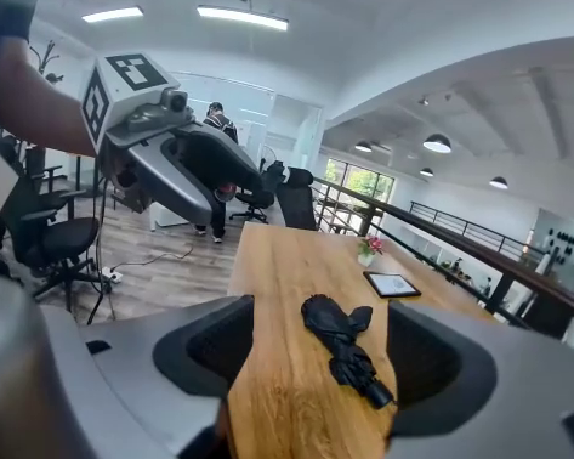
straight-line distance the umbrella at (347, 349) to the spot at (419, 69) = 1.94 m
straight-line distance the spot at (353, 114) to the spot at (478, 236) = 5.16 m
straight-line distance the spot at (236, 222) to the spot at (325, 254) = 2.47 m
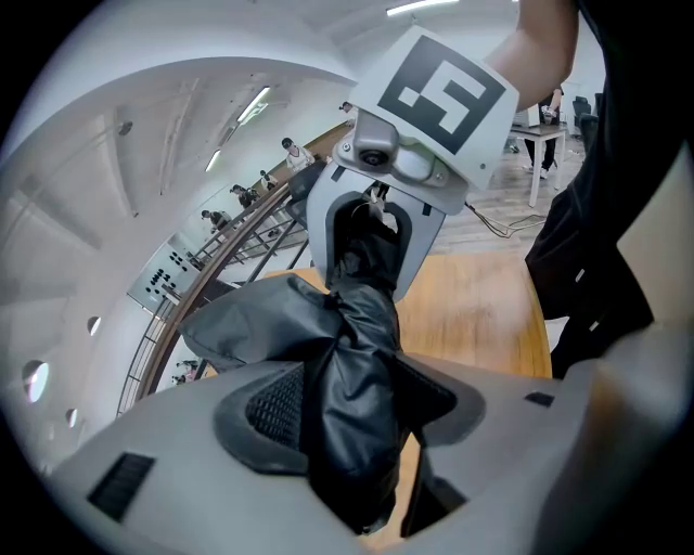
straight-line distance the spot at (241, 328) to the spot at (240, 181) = 6.15 m
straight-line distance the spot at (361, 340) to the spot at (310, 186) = 1.11 m
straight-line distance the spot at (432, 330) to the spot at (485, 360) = 0.11 m
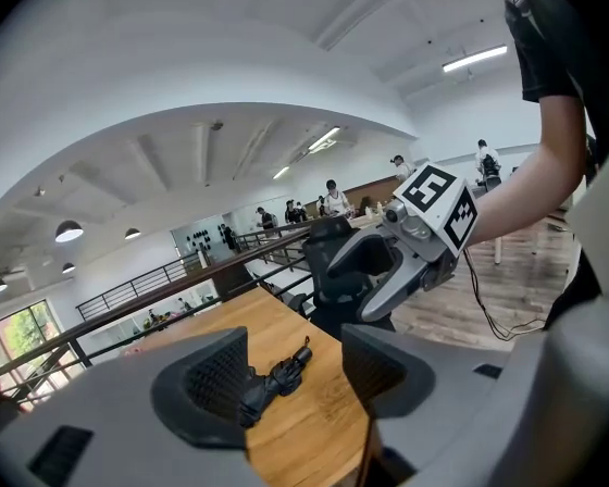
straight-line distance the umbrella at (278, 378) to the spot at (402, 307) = 1.57 m
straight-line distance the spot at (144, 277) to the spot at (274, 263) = 4.52 m
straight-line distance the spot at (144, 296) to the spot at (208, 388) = 1.22 m
